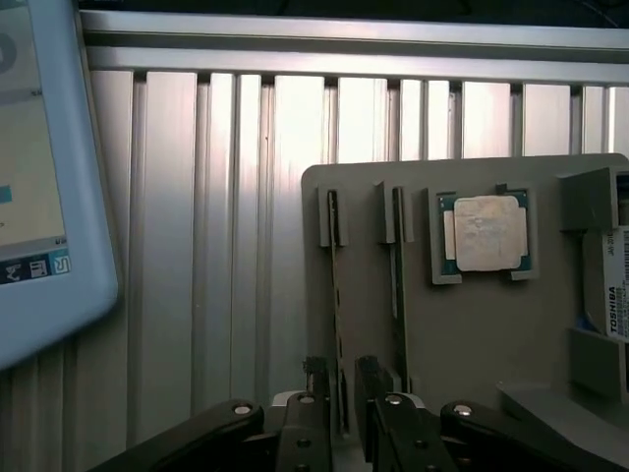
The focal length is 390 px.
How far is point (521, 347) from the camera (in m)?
0.238
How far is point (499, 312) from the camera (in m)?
0.237
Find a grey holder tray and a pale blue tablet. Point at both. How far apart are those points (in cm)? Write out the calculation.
Grey holder tray: pixel (484, 329), depth ~ 23.7 cm
Pale blue tablet: pixel (57, 265), depth ~ 20.5 cm
Difference in the image plane ~ 24.5 cm
Depth difference = 23.7 - 20.5 = 3.2 cm
Total distance = sqrt(difference in the image plane**2 + depth difference**2) = sqrt(24.5**2 + 3.2**2) = 24.7 cm
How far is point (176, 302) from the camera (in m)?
0.239
